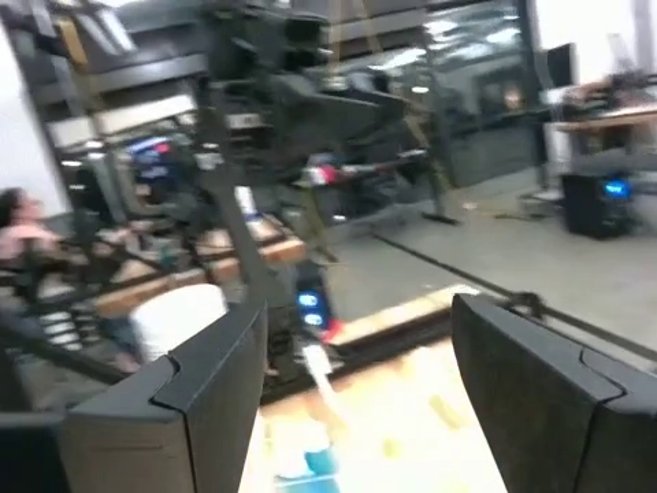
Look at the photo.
The camera is separated from the spot at pixel column 520, row 110 by 18 feet.
Of the spot at pixel column 401, row 30 and the spot at pixel column 22, row 306, nearest the camera position is the spot at pixel column 22, row 306.
Along the viewing axis, the spot at pixel column 145, row 263 lies beyond the spot at pixel column 92, row 375 by 4 feet.
Measured point to point, the spot at pixel column 434, row 349 and the spot at pixel column 401, row 30 are 17 feet apart.
Measured from the camera, the spot at pixel column 431, row 66 sits behind the spot at pixel column 434, row 349 by 15 feet.
Measured point to point, the spot at pixel column 520, row 110 and the spot at pixel column 145, row 263 are 16 feet apart.
The direct distance between the spot at pixel column 22, row 306 and the spot at pixel column 431, row 66 works out to 16 feet.
